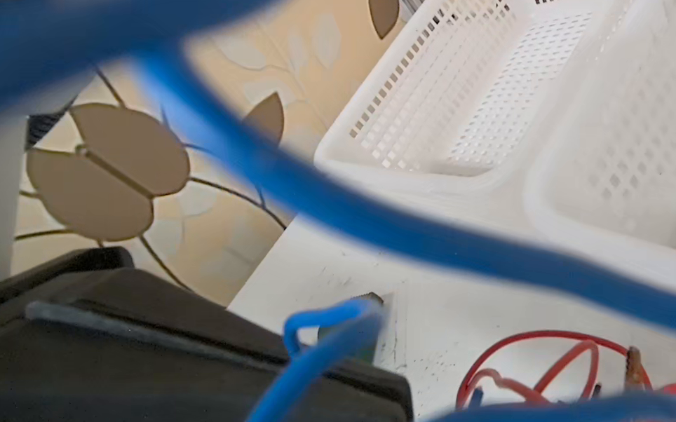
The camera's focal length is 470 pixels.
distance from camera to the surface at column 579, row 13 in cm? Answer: about 47.4 cm
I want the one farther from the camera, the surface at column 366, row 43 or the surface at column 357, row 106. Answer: the surface at column 366, row 43
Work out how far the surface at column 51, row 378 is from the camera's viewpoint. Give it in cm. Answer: about 10.0 cm
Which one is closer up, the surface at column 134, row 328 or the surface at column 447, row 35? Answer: the surface at column 134, row 328
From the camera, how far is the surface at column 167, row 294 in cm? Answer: about 12.6 cm
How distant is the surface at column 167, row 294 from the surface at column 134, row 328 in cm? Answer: about 1.5 cm
